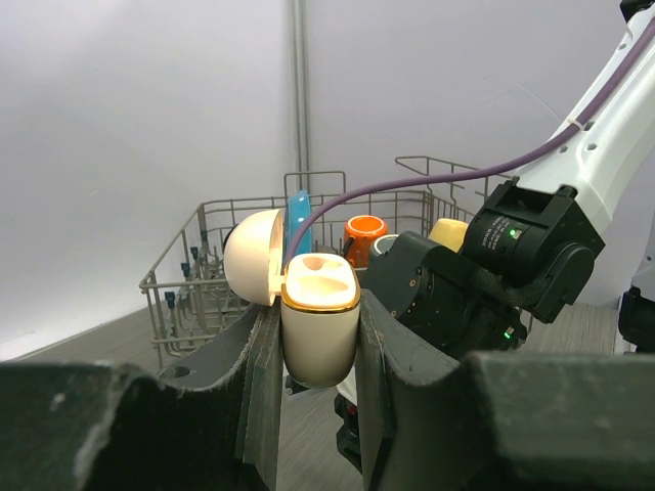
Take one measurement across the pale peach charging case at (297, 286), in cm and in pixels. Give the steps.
Actual size ≈ 5.0 cm
Endpoints: (249, 217), (351, 365)
Size in pixels = √((351 − 249)² + (365 − 217)²) = 180 px
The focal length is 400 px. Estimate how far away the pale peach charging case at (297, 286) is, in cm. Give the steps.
Depth = focal length × actual size / size in pixels = 400 × 5.0 / 180 = 11.1 cm
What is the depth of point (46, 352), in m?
0.599
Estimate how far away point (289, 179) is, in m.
1.020
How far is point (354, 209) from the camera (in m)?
0.988
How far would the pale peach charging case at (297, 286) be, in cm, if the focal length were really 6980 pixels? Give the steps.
Depth = focal length × actual size / size in pixels = 6980 × 5.0 / 180 = 193.9 cm
